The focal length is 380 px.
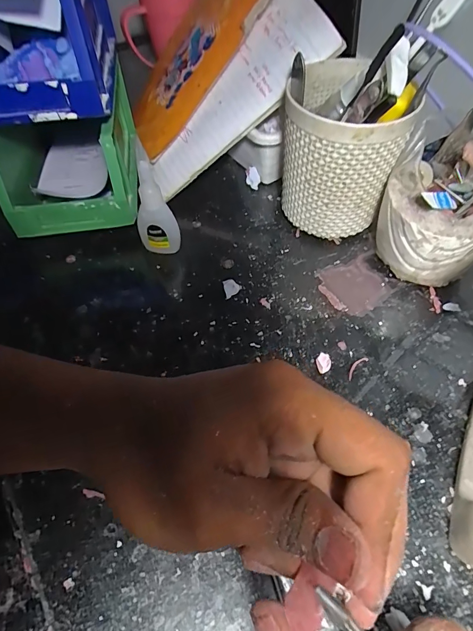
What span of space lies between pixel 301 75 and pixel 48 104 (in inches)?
7.19

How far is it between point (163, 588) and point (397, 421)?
172 millimetres

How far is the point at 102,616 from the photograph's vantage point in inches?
7.81

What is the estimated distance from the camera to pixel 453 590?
0.201m

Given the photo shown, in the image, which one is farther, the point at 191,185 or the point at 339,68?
the point at 191,185

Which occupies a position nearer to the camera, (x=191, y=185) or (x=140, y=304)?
(x=140, y=304)

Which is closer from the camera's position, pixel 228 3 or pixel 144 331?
pixel 144 331

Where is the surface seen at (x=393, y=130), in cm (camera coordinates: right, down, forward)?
(10.6, -12.4, 25.7)

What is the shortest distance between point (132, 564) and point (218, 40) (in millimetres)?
401

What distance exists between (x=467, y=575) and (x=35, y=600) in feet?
0.764

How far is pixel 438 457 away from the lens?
0.784 ft

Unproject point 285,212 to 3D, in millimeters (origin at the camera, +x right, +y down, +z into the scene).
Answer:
(44, -95, 348)

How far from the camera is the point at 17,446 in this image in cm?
17.8

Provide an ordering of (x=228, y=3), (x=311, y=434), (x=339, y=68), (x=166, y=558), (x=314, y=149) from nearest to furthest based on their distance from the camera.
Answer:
1. (x=311, y=434)
2. (x=166, y=558)
3. (x=314, y=149)
4. (x=339, y=68)
5. (x=228, y=3)

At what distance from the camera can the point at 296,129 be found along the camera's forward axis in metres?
0.277

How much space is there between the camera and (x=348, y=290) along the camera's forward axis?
312 millimetres

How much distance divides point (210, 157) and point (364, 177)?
0.449ft

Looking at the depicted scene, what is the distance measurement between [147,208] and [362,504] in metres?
0.255

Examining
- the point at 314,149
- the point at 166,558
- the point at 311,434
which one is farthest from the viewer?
the point at 314,149

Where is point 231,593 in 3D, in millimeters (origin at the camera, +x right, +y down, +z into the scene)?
(-3, 148, 203)

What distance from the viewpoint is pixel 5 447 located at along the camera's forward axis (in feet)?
0.589

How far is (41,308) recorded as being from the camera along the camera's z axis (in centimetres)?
30.5

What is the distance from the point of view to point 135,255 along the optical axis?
1.129 ft
